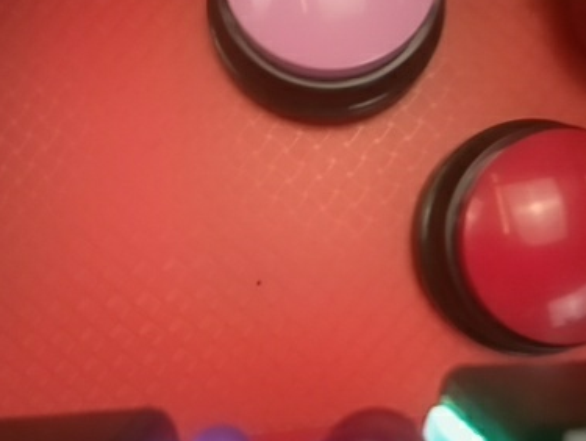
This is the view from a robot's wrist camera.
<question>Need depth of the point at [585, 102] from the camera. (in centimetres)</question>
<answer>I'd say 19.8 centimetres.</answer>
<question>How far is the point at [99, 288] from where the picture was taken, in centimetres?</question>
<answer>19.2 centimetres, roughly.</answer>
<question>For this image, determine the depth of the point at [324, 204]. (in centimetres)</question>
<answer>Close to 19.5 centimetres.</answer>
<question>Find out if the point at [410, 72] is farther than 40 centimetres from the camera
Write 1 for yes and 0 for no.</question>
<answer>0</answer>
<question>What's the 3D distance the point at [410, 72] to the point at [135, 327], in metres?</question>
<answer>~0.136 metres</answer>
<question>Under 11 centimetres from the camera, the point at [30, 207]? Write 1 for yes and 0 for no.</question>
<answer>0</answer>
